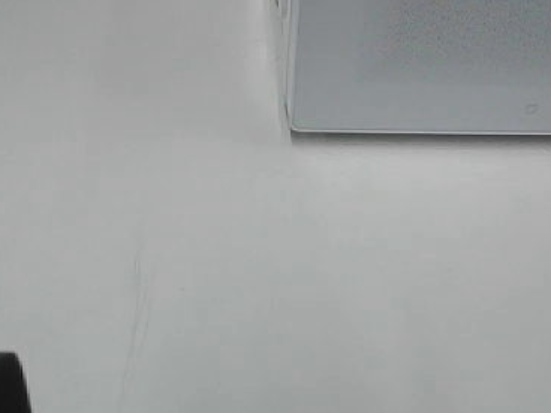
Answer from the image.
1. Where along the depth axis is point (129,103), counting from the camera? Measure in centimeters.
approx. 57.1 centimeters
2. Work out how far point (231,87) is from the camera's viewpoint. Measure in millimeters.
approx. 588 millimeters
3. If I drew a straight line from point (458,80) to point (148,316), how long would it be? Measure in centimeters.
approx. 25.6 centimeters
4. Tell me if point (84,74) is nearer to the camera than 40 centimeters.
no
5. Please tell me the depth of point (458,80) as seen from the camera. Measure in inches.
approx. 19.6 inches
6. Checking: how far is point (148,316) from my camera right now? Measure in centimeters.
approx. 43.9 centimeters
